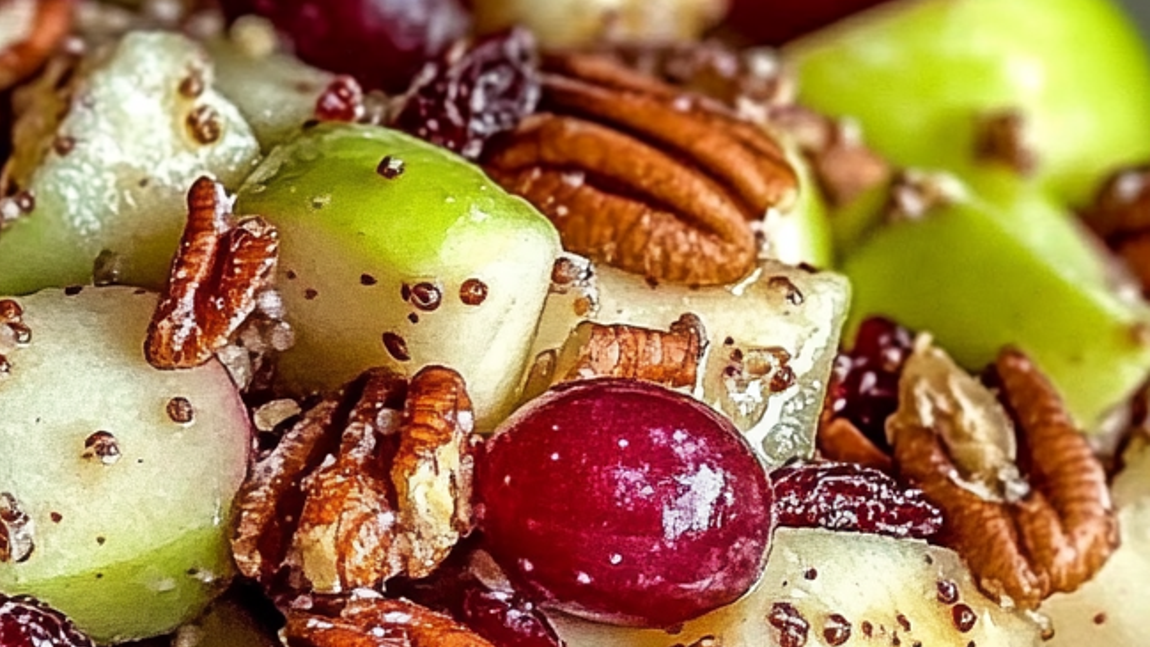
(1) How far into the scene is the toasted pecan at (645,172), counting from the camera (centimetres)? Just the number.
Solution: 28.9
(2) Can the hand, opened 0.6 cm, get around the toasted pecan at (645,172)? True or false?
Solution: false
